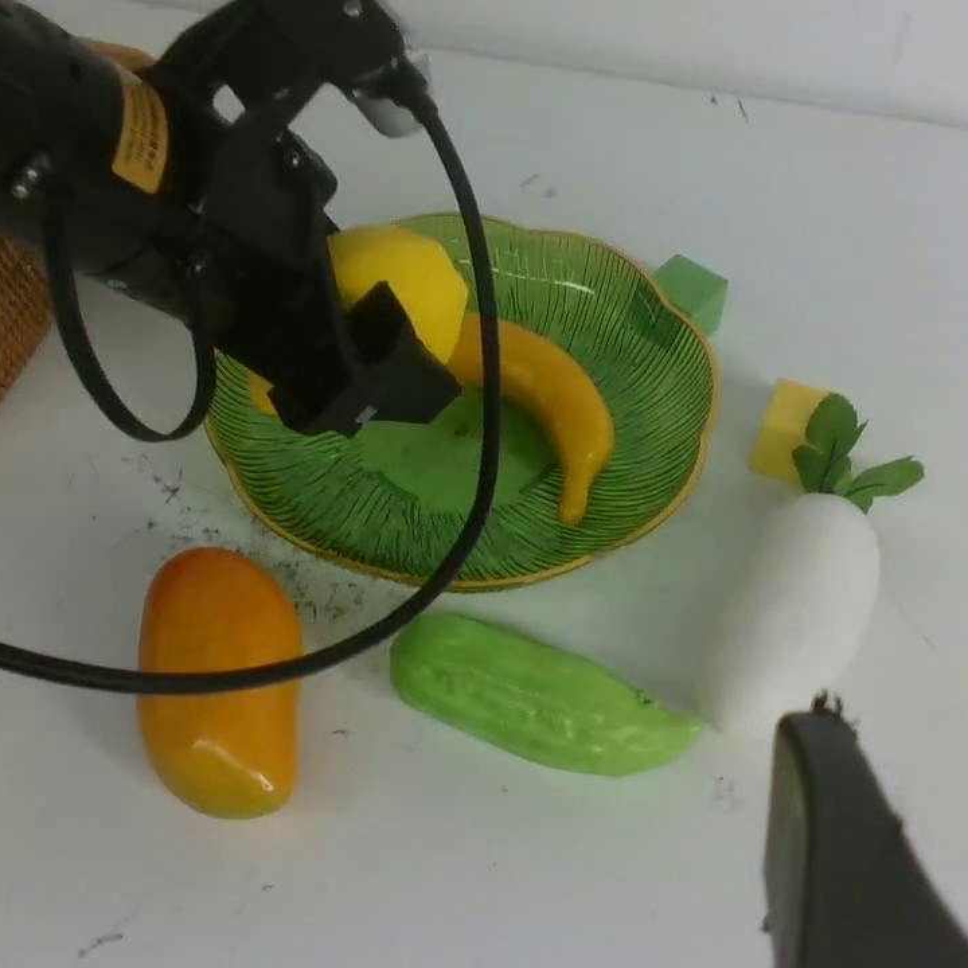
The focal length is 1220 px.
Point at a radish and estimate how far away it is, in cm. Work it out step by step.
Pixel: (799, 607)
Edges: (754, 551), (873, 603)
Size in the image = sqrt((873 - 754)**2 + (603 - 551)**2) = 130 px
Physical size ~ 5.3 cm
Distance from the camera = focal length * physical size / size in the image = 1220 * 5.3 / 130 = 49.7 cm
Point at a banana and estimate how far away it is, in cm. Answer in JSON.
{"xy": [547, 387], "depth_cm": 58.3}
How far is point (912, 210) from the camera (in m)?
0.733
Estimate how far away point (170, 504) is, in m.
0.584
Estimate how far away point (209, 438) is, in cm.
56.5
